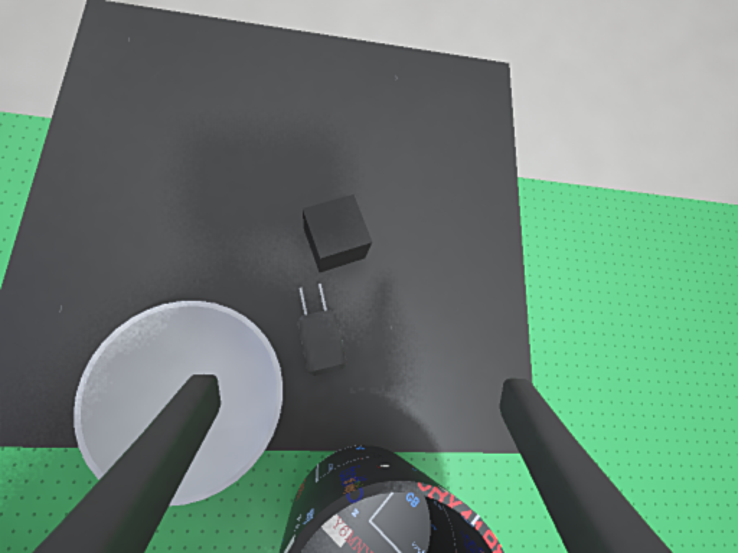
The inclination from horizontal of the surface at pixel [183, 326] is 51°.
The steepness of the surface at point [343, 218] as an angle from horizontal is 0°.
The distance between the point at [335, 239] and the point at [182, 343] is 11.3 centimeters.
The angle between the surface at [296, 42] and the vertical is 90°.
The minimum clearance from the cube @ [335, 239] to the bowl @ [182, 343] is 5.4 centimeters.
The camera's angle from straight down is 17°.
